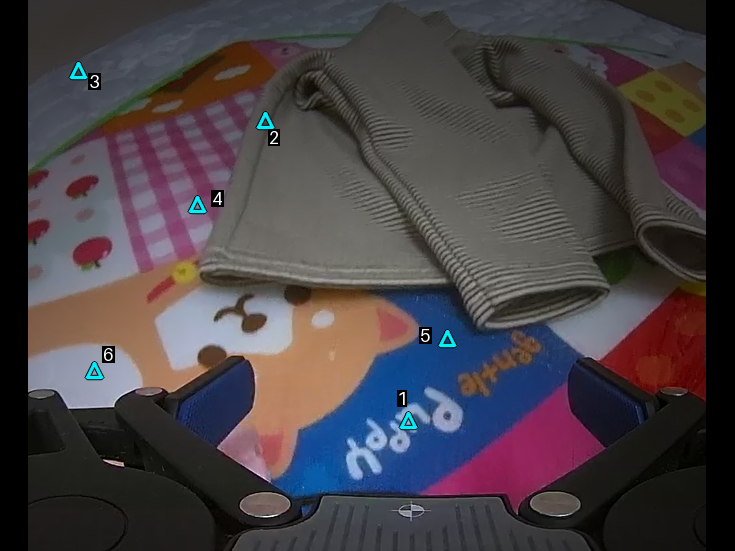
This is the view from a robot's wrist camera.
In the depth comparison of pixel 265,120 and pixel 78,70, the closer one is pixel 265,120.
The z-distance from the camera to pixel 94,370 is 23.1 cm.
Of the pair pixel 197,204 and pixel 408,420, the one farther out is pixel 197,204.
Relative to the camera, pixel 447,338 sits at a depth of 25.7 cm.
